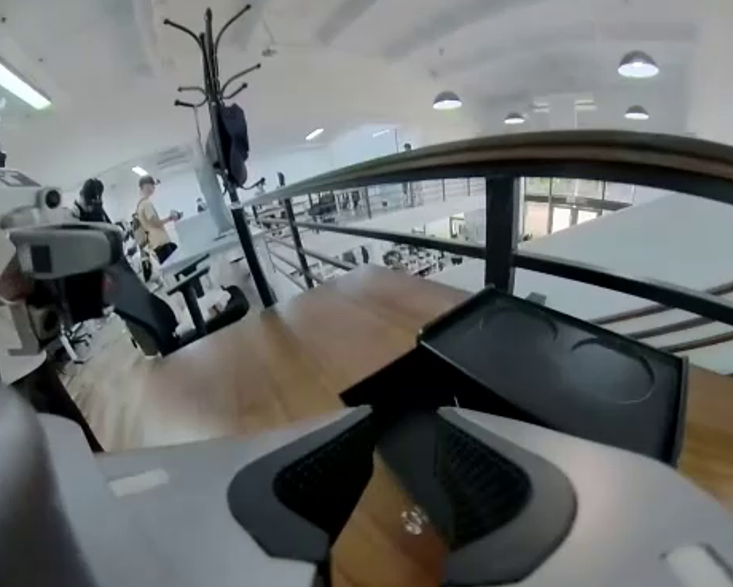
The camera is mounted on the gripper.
the container at column 558, row 367 distance from the point at column 214, row 181:
102.6 cm
the point at column 214, row 181 depth (from camera):
75.3 cm
the container at column 558, row 367 camera depth:
17.4 cm
the point at column 389, row 284 depth value:
56.7 cm
3D dist the point at column 341, row 431 to the point at column 577, row 417:
18.3 cm
viewer distance to the point at column 493, row 204:
42.3 cm
